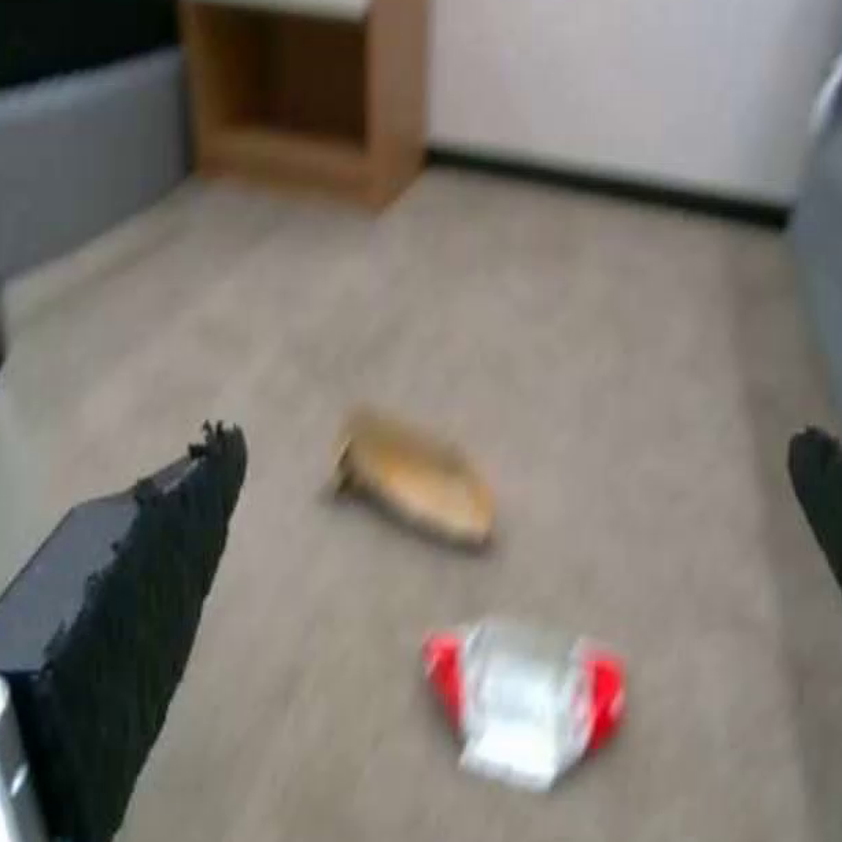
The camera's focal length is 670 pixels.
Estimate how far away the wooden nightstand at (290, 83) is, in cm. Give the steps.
Actual size: about 47.4 cm
Endpoints: (191, 83), (424, 83)
Apparent size = 424 - 191 = 233 px
Distance = focal length * actual size / apparent size = 670 * 47.4 / 233 = 136.3 cm
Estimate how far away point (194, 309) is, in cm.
97.9
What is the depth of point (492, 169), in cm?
155.8
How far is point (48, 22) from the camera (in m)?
1.035
